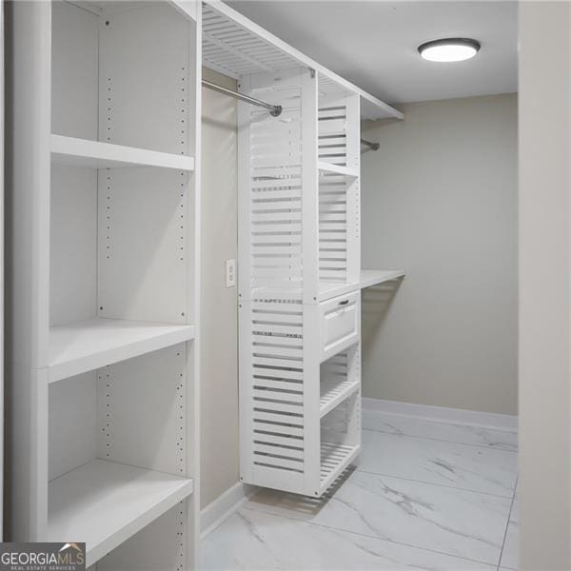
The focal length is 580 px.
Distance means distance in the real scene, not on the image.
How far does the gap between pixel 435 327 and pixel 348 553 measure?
2.03m

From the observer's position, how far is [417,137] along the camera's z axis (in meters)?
4.04

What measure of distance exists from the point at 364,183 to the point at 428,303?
38.8 inches

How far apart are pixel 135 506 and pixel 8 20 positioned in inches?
44.2

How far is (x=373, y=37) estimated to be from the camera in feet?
8.50

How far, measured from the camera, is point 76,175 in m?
1.65

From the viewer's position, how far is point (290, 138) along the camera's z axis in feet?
8.57

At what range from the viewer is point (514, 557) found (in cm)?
236

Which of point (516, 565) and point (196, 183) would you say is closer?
point (196, 183)

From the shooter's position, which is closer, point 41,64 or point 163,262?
point 41,64

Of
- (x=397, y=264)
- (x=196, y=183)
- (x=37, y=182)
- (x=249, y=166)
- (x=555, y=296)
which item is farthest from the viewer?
(x=397, y=264)

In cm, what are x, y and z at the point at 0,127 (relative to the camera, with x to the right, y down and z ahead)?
(-51, -28, 103)

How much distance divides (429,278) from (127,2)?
9.68 ft

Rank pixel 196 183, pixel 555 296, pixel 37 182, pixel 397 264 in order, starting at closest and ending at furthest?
pixel 555 296 < pixel 37 182 < pixel 196 183 < pixel 397 264

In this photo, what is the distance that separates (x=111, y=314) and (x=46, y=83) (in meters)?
0.78

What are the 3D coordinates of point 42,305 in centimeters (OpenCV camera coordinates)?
(-46, 4, 110)

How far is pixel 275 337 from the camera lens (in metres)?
2.69

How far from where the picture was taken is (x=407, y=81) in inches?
135

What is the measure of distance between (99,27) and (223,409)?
167cm

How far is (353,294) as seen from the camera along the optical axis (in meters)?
3.07

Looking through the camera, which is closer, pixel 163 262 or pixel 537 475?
pixel 537 475

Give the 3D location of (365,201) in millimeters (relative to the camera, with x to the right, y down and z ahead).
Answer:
(590, -618, 4246)

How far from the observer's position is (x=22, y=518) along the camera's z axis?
1129mm
